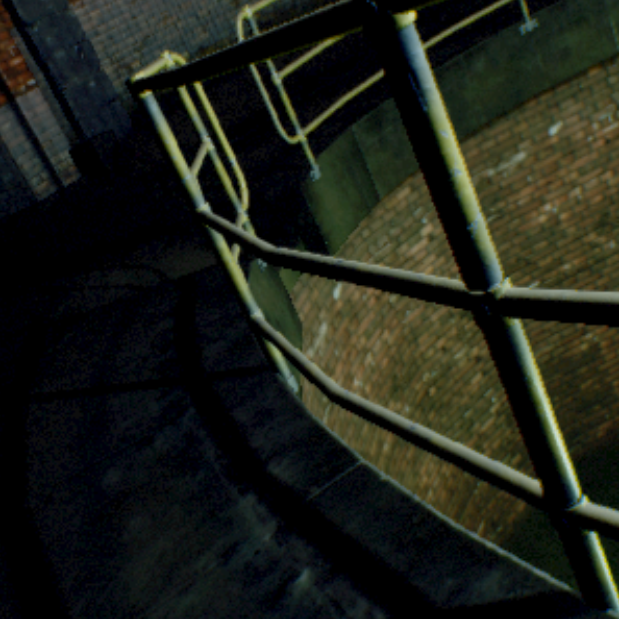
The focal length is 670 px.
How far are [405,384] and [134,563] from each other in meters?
4.92

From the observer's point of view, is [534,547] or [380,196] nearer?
[380,196]

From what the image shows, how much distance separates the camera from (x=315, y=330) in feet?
18.1

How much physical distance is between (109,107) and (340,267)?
6.88 metres

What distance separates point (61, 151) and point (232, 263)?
552cm

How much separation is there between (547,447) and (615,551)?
30.3ft

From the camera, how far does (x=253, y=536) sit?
6.30ft

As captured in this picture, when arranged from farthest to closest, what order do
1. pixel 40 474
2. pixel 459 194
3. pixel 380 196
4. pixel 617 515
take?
1. pixel 380 196
2. pixel 40 474
3. pixel 617 515
4. pixel 459 194

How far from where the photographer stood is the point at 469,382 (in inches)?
292

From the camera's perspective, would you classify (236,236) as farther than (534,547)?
No

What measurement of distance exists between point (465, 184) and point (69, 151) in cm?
694

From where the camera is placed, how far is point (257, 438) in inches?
91.2

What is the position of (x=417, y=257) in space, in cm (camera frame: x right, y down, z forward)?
(98, -53, 675)

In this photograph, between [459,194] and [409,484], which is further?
[409,484]

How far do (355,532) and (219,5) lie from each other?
8.18 meters

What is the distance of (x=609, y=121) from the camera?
738 centimetres

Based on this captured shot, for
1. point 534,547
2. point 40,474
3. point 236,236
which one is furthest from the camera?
point 534,547

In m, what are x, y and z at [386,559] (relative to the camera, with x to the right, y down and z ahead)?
(0.17, 0.59, 1.71)

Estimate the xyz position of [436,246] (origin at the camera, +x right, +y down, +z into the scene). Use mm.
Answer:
(1181, -645, 6888)

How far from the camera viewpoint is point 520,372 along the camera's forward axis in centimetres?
119

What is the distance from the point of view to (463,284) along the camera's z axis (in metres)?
1.19

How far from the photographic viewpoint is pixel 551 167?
735 centimetres

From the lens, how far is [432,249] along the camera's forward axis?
22.5ft
